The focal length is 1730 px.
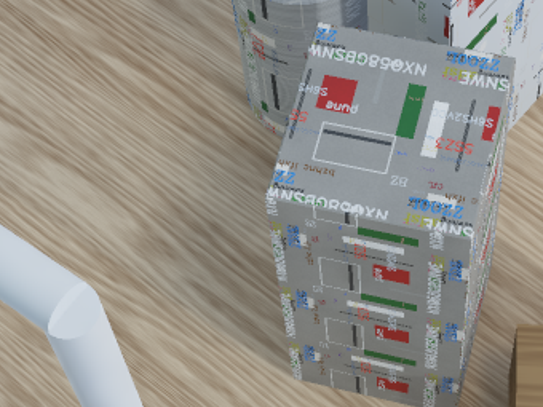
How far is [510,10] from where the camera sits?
69.7cm

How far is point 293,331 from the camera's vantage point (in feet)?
2.31

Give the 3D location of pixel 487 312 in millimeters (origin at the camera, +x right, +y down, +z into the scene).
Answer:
(95, 48, 765)

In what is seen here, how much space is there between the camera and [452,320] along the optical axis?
649 millimetres

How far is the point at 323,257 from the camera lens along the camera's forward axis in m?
0.63

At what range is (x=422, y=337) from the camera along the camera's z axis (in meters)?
0.67

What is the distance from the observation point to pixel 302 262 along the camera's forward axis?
2.091ft

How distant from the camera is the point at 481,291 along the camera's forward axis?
0.73 m

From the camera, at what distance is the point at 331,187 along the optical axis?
1.950 feet

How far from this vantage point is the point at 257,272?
2.562ft
